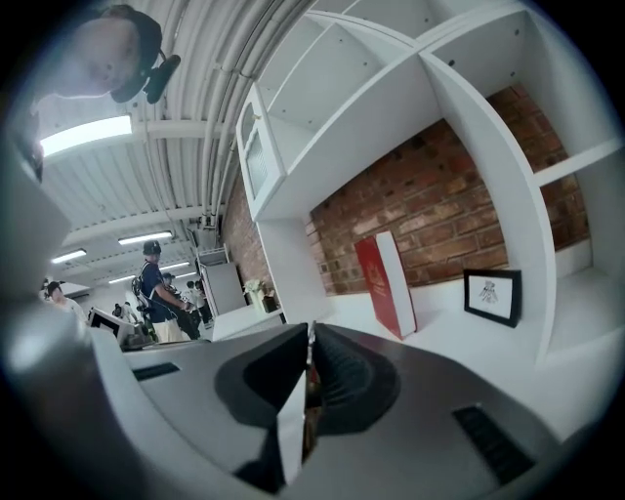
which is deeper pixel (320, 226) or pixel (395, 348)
pixel (320, 226)

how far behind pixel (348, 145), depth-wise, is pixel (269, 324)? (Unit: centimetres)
about 71cm

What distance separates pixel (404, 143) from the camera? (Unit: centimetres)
about 39cm

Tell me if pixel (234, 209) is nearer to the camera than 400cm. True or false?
true

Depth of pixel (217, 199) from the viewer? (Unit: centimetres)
about 214cm

